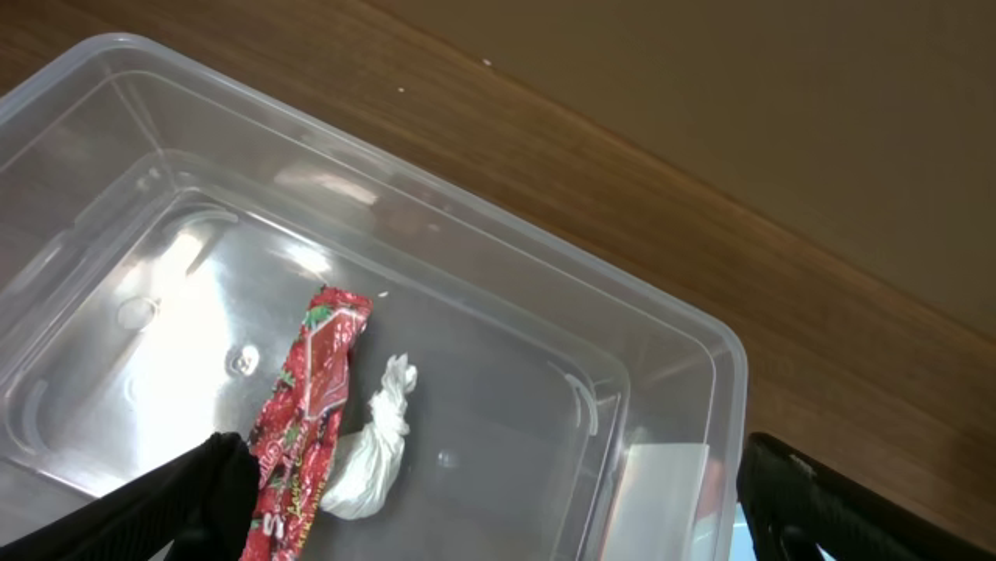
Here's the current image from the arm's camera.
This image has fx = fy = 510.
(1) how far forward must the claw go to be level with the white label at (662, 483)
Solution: 102mm.
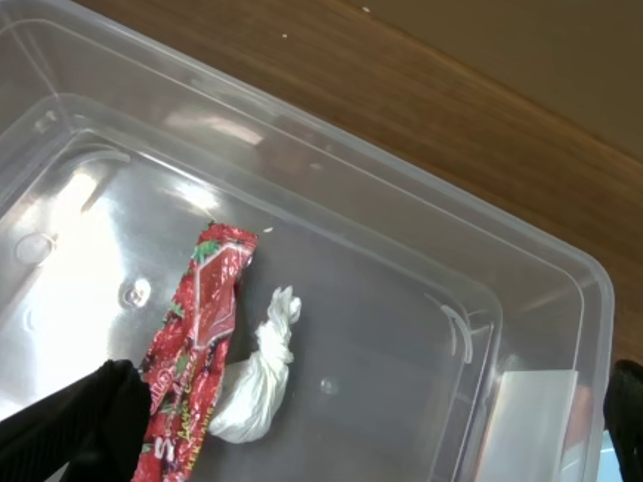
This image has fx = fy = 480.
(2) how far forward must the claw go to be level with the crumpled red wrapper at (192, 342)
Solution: 120mm.
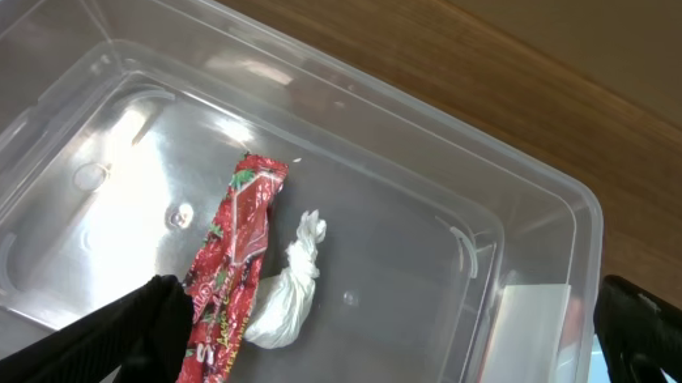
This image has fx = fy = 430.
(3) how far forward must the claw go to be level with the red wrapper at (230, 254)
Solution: 123mm.
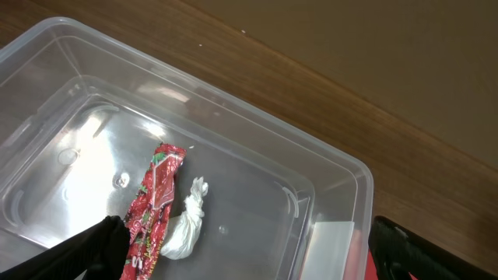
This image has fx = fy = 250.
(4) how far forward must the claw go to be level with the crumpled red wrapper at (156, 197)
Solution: 127mm.
